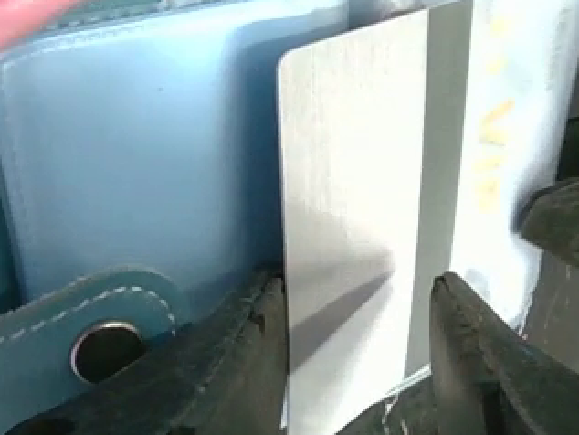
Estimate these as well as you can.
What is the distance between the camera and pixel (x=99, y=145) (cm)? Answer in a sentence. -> The camera sees pixel (x=99, y=145) at a depth of 11.9 centimeters.
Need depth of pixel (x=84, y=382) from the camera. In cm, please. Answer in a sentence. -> Looking through the camera, pixel (x=84, y=382) is about 12.0 centimeters away.
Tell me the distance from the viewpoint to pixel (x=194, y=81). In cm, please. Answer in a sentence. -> Pixel (x=194, y=81) is at a depth of 12.2 centimeters.
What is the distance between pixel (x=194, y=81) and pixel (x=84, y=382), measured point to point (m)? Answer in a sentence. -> Measured point to point, pixel (x=194, y=81) and pixel (x=84, y=382) are 0.048 meters apart.
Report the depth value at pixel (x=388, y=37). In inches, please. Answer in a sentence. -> Pixel (x=388, y=37) sits 5.2 inches from the camera.
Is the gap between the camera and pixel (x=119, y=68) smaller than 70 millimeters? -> No
